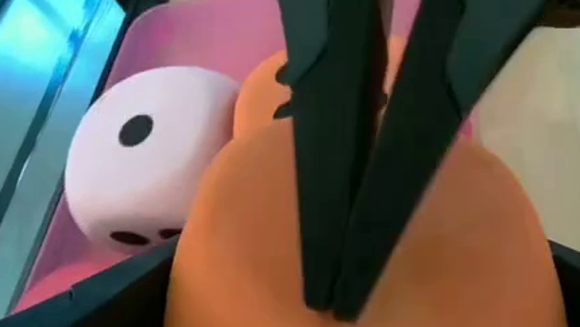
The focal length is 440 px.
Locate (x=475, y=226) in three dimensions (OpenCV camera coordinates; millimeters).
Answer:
(36, 12, 82)

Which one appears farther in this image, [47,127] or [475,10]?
[47,127]

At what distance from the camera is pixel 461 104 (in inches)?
2.55

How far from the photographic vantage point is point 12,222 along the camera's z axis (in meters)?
1.347

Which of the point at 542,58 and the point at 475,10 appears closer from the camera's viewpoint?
the point at 475,10

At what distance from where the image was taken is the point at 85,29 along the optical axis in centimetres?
176.6

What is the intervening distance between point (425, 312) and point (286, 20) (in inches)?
2.15

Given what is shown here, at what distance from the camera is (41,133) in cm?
152.5

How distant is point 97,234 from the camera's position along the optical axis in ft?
0.607

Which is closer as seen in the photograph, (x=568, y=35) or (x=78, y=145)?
(x=78, y=145)

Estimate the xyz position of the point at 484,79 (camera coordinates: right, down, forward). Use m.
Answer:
(0.029, -0.013, 0.065)

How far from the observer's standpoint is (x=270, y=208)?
0.085 meters

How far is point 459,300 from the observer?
7.4cm

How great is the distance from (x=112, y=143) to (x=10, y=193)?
1.468 m

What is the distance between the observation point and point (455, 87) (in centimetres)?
6.5

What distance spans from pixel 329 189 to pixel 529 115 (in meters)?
0.221

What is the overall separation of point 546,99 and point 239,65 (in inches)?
7.72

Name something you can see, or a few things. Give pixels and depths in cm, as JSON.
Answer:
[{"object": "pale pink die", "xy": [138, 153], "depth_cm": 18.9}, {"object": "orange die", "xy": [281, 284], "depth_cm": 7.6}]
